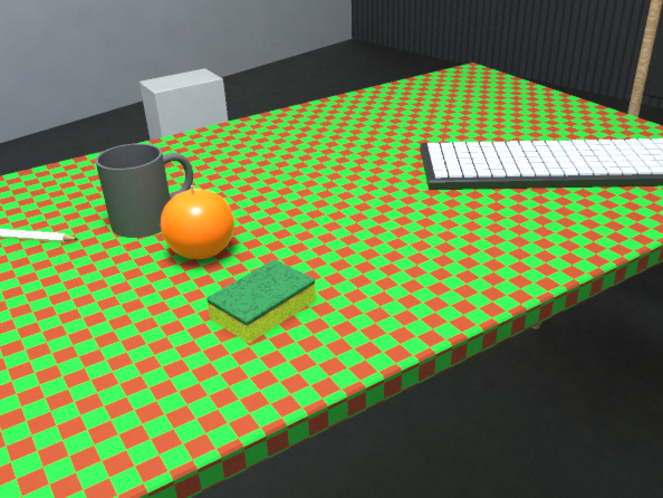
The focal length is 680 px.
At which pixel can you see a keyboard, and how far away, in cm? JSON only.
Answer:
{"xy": [585, 164], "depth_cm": 91.5}

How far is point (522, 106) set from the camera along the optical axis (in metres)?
1.161

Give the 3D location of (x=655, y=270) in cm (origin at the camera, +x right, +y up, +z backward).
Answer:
(98.5, -6.6, -205.7)

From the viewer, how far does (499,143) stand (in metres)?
0.986

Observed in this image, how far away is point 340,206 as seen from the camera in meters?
0.873

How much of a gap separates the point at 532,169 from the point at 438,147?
0.140 meters

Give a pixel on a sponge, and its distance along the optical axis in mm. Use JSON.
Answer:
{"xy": [261, 299], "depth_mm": 655}

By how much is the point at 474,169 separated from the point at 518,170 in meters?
0.058

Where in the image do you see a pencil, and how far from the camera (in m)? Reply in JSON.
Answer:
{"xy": [23, 235], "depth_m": 0.819}

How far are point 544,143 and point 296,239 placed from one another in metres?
0.414

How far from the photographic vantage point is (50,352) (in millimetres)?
641

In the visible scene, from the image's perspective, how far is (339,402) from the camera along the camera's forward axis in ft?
1.893

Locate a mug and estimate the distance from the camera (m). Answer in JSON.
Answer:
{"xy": [137, 187], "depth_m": 0.788}

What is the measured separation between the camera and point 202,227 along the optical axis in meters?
0.729

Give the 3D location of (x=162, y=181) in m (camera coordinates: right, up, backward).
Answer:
(-0.200, 0.080, -0.811)

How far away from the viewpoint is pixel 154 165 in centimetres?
79.2

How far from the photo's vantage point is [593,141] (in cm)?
98.2

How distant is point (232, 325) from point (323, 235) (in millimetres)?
205
